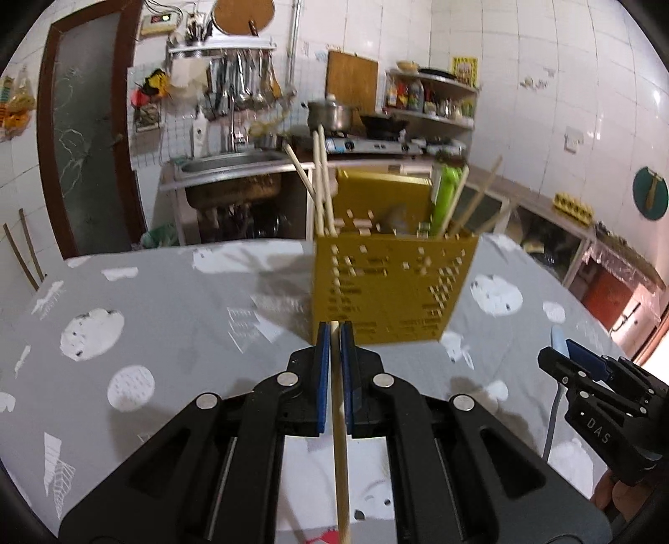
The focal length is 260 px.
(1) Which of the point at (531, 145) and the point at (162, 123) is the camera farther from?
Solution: point at (531, 145)
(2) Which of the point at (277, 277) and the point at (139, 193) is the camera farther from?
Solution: point at (139, 193)
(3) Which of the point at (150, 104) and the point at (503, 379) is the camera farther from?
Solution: point at (150, 104)
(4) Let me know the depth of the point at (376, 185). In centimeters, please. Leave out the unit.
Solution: 25.3
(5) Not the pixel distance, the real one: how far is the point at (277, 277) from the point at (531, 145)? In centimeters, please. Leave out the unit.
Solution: 197.9
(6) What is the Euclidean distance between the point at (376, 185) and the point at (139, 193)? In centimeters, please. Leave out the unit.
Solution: 145.4
